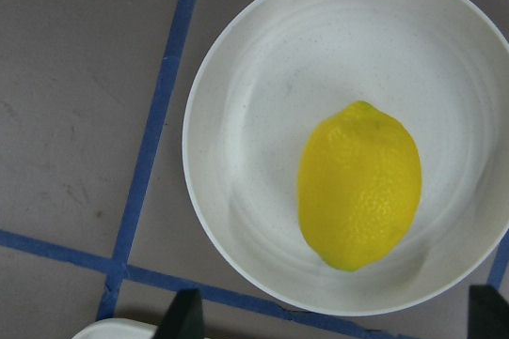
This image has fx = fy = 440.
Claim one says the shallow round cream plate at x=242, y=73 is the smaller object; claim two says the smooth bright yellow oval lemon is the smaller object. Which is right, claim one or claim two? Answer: Claim two.
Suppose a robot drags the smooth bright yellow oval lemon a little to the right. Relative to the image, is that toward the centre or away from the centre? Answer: Away from the centre.
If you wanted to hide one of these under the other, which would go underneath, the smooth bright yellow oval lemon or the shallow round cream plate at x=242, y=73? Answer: The smooth bright yellow oval lemon.
